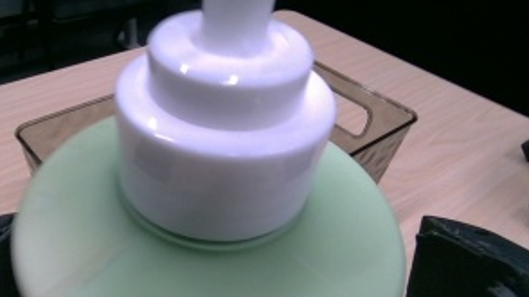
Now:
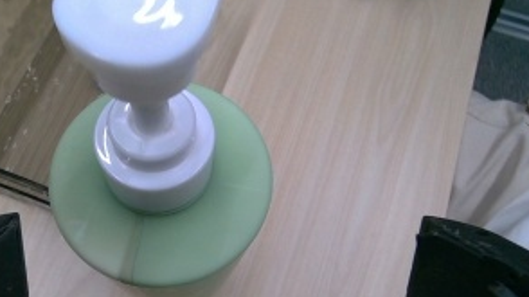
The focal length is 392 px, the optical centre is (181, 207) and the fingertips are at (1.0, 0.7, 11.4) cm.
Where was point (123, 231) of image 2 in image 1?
[94, 236]
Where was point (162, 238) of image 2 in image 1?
[143, 277]
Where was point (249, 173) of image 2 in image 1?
[356, 275]
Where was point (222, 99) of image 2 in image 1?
[348, 160]
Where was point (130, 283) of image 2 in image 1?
out of view
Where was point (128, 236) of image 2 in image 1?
[97, 250]
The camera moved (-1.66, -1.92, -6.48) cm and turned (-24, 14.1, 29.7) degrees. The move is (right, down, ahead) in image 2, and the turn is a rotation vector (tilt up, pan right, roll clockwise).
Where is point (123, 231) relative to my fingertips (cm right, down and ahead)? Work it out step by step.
Match in image 1: (94, 236)
Lens distortion: small
With the camera's turn undone = (94, 236) rotated by (24, -14.1, -29.7) degrees = (-32, 142)
Shift in x = -32 - 123 = -155 px
Pixels from centre = -32 - 181 = -213 px
Depth = (focal length * move right - pixels from centre * move ahead) / shift = (392 * (-1.66) - (-213) * (-6.48)) / (-155) = (-650.72 - 1380.24) / (-155) = -2030.96 / (-155) = 13.1 cm
Right of the camera = (x - centre x) * depth / focal length = (123 - 181) * 13.1 / 392 = -1.9 cm
Down from the camera = (y - centre y) * depth / focal length = (231 - 207) * 13.1 / 392 = 0.8 cm
Offset = (right, down, depth) - fingertips = (-1.9, 0.8, 13.1) - (1.0, 0.7, 11.4) = (-2.9, 0.1, 1.7) cm
If I closed now, would that point be between the fingertips? no
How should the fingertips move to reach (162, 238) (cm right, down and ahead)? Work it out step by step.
Match in image 1: (143, 277)
Lens distortion: small
With the camera's turn undone = (143, 277) rotated by (24, -14.1, -29.7) degrees = (43, 153)
Shift in x = 43 - 162 = -119 px
Pixels from centre = 43 - 181 = -138 px
Depth = (focal length * move right - pixels from centre * move ahead) / shift = (392 * (-1.66) - (-138) * (-6.48)) / (-119) = (-650.72 - 894.24) / (-119) = -1544.96 / (-119) = 13.0 cm
Right of the camera = (x - centre x) * depth / focal length = (162 - 181) * 13.0 / 392 = -0.6 cm
Down from the camera = (y - centre y) * depth / focal length = (238 - 207) * 13.0 / 392 = 1.0 cm
Offset = (right, down, depth) - fingertips = (-0.6, 1.0, 13.0) - (1.0, 0.7, 11.4) = (-1.6, 0.3, 1.6) cm
If I closed now, would that point be between the fingertips? maybe
